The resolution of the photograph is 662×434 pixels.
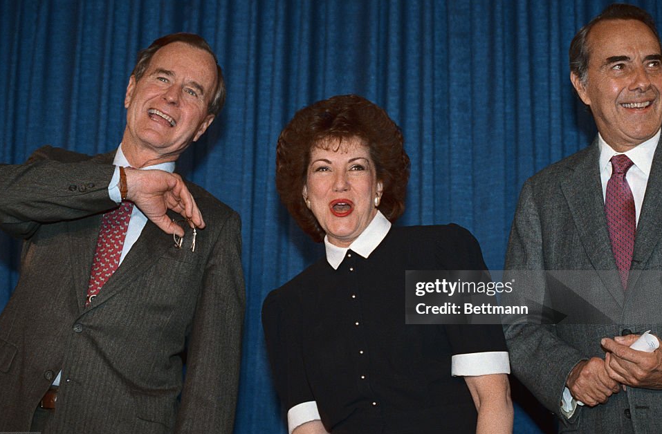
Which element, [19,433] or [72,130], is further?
[72,130]

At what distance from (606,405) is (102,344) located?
4.83 feet

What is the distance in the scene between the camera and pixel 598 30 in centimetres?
264

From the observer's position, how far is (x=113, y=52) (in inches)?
151

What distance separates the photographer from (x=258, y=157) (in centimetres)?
364

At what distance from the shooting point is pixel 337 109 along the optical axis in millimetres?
2519

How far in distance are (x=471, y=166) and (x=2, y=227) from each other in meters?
2.06

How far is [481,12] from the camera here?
12.1 feet

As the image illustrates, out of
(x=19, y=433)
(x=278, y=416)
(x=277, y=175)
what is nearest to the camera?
(x=19, y=433)

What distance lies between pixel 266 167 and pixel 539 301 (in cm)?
162

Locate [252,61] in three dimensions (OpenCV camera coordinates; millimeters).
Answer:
(-381, -754, 3703)

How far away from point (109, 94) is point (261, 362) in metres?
1.53

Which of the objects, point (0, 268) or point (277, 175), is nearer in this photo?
point (277, 175)

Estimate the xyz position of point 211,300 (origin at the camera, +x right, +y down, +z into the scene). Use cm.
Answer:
(-37, 26, 237)

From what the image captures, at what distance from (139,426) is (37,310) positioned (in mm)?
448

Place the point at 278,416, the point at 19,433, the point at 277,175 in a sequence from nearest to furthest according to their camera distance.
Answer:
the point at 19,433, the point at 277,175, the point at 278,416

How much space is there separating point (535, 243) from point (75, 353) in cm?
147

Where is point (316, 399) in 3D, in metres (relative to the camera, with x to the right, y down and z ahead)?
(-0.04, 0.55, 2.32)

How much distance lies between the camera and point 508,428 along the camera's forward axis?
204 cm

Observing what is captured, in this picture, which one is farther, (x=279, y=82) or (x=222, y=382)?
(x=279, y=82)

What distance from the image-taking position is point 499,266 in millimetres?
3426

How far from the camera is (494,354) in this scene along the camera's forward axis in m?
2.12

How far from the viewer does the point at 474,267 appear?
229cm
